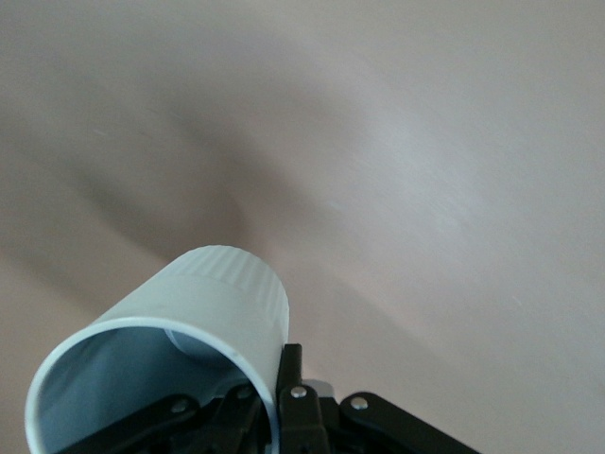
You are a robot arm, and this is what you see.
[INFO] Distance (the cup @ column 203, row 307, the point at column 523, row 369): 299mm.
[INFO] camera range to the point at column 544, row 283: 284mm.
